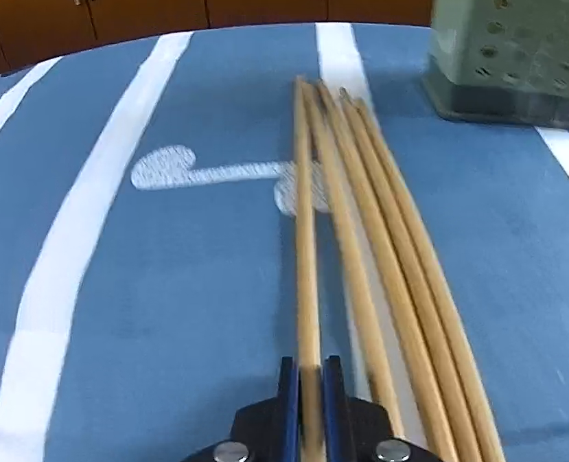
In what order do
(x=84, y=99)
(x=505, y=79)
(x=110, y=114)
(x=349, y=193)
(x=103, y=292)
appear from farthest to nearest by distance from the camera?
(x=84, y=99) → (x=110, y=114) → (x=505, y=79) → (x=349, y=193) → (x=103, y=292)

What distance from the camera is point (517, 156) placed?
20.1 centimetres

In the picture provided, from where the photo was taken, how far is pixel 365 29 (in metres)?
0.32

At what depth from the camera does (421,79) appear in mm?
257

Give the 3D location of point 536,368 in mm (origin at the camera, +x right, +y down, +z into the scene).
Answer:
(87, 46, 121)

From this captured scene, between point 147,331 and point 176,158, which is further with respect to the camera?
point 176,158

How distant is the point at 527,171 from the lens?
0.631ft

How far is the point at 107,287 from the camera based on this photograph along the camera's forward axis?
15.5 centimetres

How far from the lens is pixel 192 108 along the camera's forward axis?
0.24m

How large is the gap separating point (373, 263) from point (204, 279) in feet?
0.21

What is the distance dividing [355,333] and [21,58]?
1.58 metres

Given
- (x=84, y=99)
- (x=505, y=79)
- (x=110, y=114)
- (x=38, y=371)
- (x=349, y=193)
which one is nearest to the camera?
(x=38, y=371)

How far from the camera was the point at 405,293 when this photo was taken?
0.462ft

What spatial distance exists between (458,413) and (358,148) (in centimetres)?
13.2

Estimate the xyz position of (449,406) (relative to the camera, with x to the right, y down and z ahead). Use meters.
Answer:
(0.050, 0.052, 0.113)

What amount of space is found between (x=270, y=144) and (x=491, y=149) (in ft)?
0.39

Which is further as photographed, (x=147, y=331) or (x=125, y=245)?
(x=125, y=245)

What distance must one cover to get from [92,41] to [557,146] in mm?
1410

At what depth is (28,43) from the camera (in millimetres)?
1162

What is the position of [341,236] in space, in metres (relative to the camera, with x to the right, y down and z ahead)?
(0.022, 0.002, 0.160)

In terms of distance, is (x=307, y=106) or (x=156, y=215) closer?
(x=156, y=215)

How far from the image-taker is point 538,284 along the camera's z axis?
144 millimetres

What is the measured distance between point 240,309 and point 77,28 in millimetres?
1409
